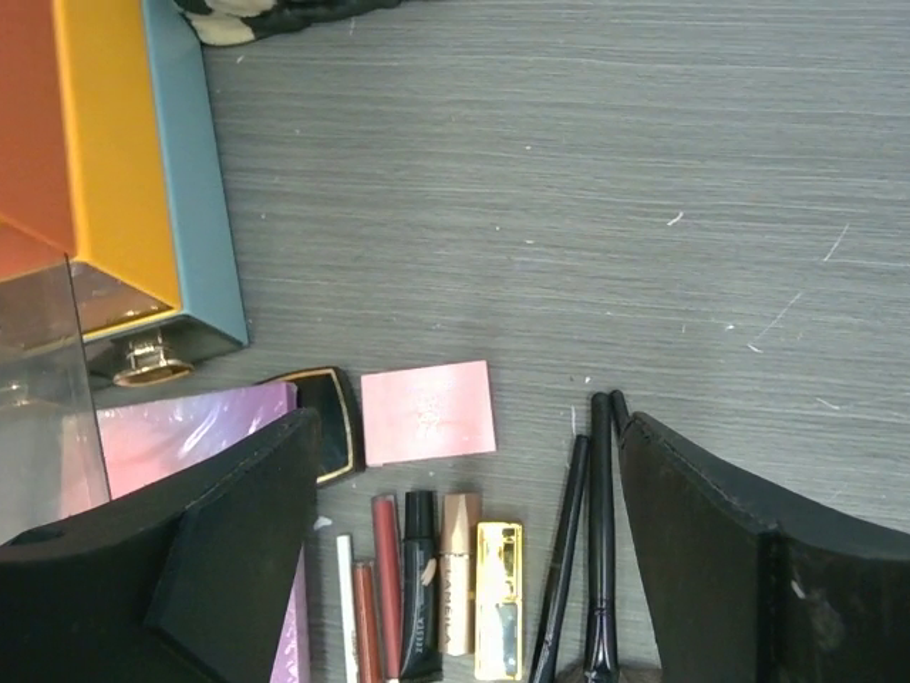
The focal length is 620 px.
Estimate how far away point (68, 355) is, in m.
0.21
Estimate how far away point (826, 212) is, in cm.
35.9
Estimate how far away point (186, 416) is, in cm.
34.1
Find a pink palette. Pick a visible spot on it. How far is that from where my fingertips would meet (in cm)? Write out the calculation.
Where the fingertips would meet: pixel (464, 424), depth ≈ 14.9 cm
Pink palette: pixel (428, 404), depth ≈ 34.5 cm
Forward = object depth - fingertip depth = 34.5 - 14.9 = 19.6 cm
Right of the fingertips ≈ -2.4 cm
Down from the fingertips ≈ 1.3 cm
Total distance = √(forward² + right² + down²) = √(19.6² + (-2.4)² + 1.3²) = 19.8 cm
